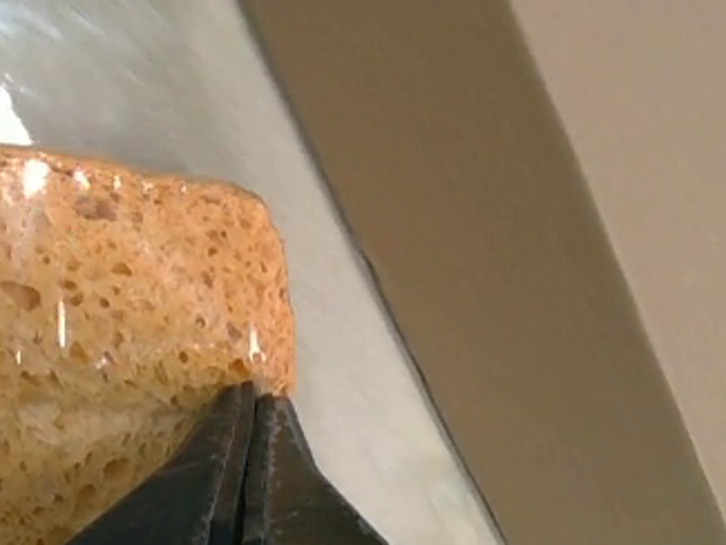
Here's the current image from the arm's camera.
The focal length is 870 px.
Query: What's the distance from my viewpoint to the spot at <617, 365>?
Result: 6.3 inches
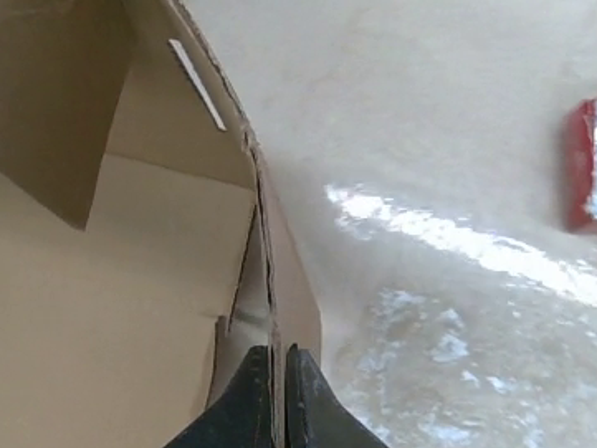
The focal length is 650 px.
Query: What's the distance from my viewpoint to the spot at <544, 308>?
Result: 11.3 inches
